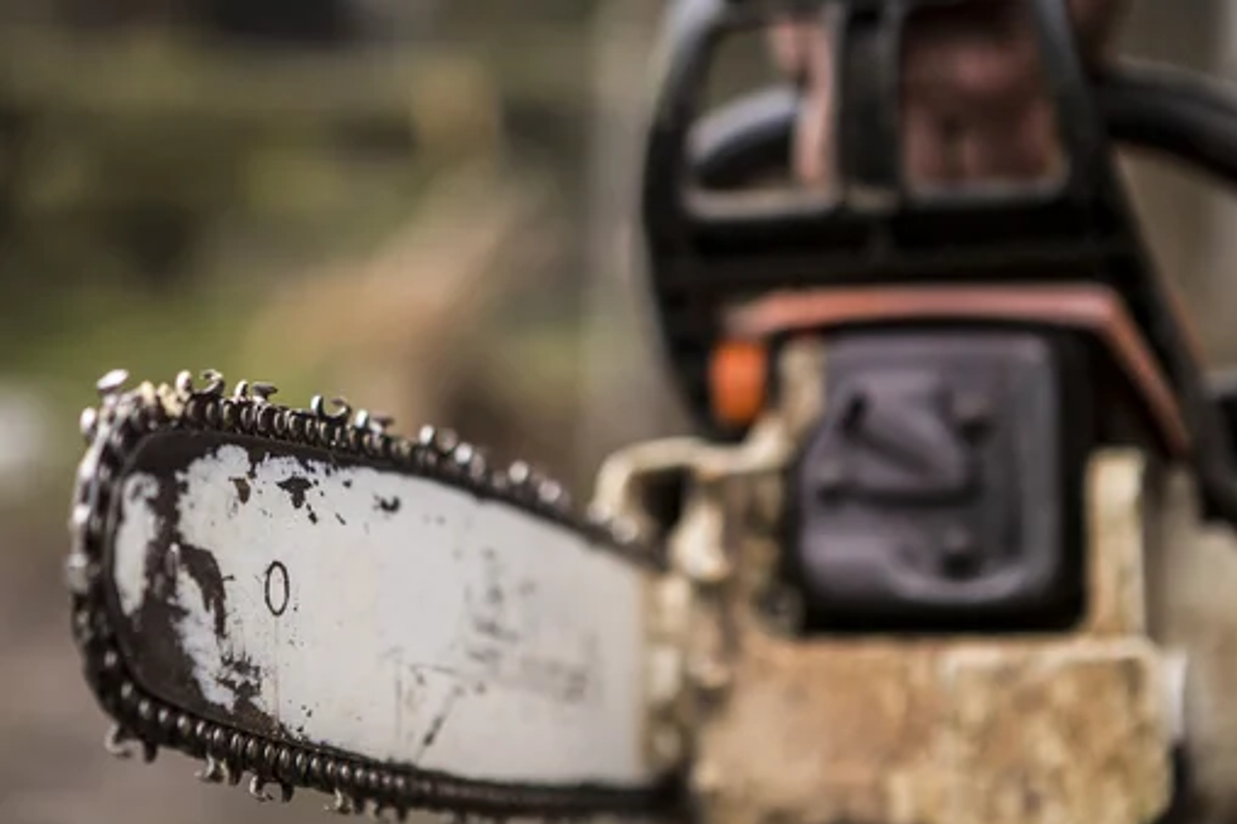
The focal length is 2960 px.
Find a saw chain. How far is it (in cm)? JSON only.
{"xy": [283, 752], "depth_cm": 76.8}
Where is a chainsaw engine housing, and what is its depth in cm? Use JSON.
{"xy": [975, 684], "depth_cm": 100.4}
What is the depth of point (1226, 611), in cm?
108.4
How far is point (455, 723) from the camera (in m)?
0.896
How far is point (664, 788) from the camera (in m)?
1.062
